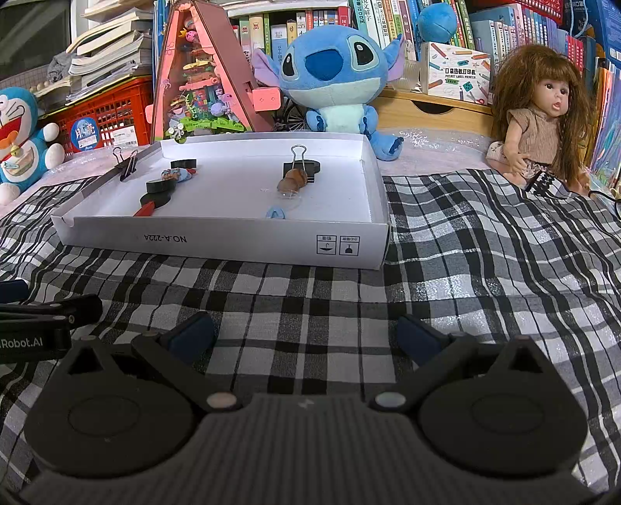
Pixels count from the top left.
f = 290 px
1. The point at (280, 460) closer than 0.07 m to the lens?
Yes.
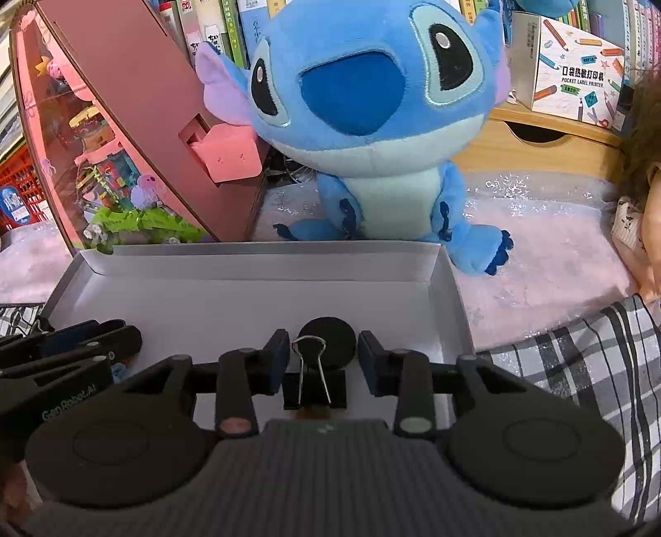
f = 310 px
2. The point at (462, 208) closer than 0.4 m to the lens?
Yes.
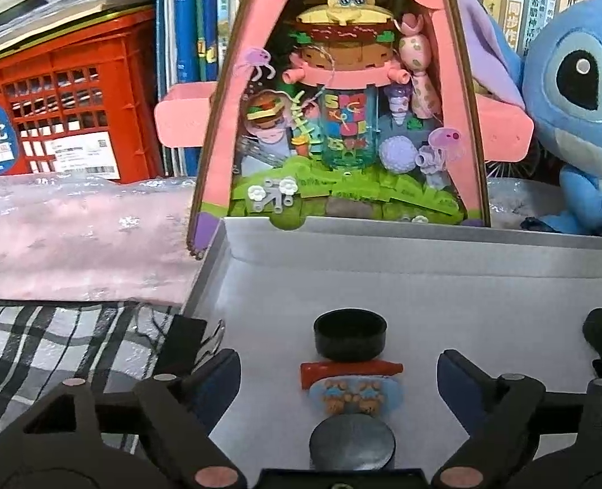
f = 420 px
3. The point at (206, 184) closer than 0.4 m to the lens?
Yes.
